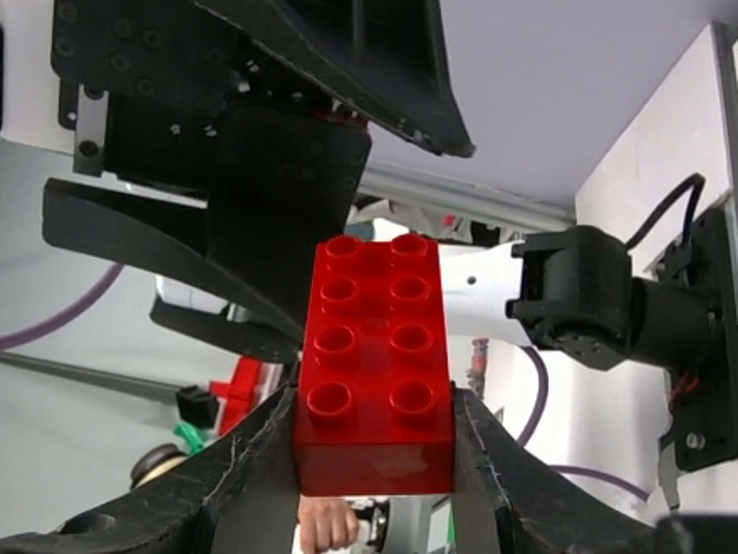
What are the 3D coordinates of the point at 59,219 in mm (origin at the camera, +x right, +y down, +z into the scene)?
(-99, -18, 215)

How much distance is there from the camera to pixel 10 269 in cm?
258.8

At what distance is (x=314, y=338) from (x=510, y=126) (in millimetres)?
663

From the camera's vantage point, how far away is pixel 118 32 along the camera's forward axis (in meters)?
0.20

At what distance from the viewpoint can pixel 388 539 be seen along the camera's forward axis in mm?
1121

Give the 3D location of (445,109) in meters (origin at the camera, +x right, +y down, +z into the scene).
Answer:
(0.018, -0.038, 0.153)

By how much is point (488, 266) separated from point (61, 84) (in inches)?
12.60

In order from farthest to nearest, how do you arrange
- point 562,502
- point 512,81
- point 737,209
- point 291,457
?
point 512,81 > point 737,209 > point 291,457 > point 562,502

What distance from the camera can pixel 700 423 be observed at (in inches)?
17.74

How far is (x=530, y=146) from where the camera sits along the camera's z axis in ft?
2.54

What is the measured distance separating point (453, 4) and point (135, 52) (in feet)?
1.63

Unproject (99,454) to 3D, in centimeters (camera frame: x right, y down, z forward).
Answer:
(-95.9, 63.2, 234.9)

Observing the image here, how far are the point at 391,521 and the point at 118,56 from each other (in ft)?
3.47

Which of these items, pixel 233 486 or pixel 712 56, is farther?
pixel 712 56

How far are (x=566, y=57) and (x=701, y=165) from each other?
0.617 ft

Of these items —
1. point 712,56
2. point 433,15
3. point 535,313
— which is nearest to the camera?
point 433,15

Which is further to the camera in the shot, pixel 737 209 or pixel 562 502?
pixel 737 209

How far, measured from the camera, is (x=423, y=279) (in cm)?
15.5

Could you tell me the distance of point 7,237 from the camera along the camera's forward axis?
2.65 metres

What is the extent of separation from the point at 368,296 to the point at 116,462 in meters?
2.46

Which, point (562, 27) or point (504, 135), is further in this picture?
point (504, 135)

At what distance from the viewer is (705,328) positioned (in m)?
0.46

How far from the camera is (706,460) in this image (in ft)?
1.42
